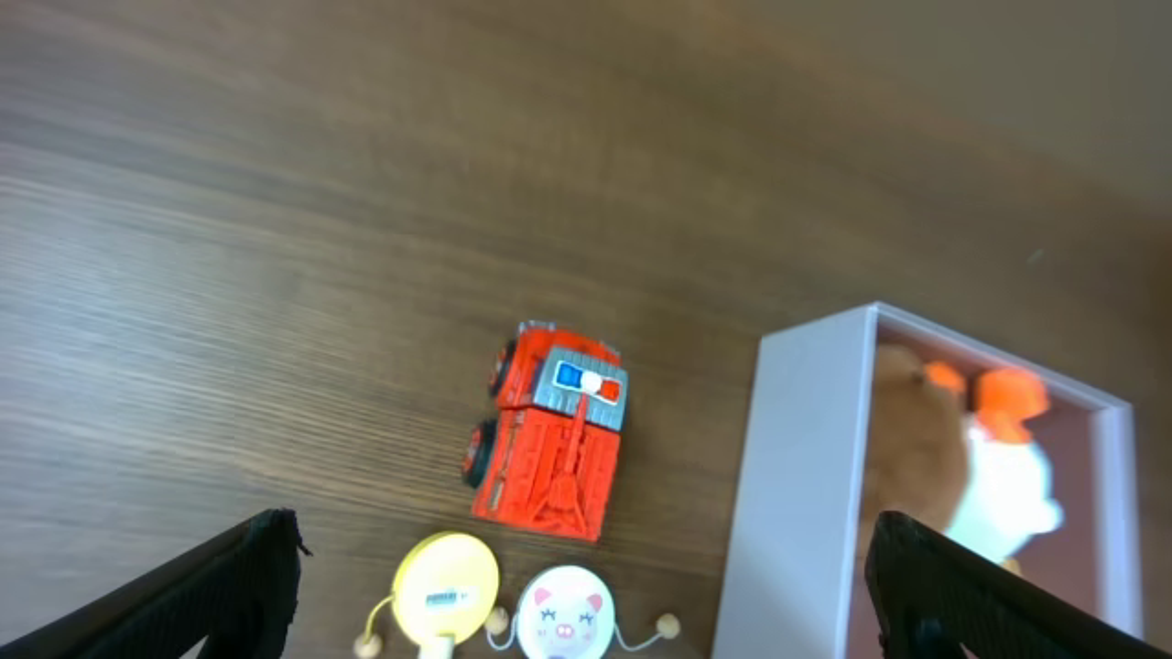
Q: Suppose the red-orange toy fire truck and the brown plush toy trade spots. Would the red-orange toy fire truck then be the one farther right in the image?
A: yes
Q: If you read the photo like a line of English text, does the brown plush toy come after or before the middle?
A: after
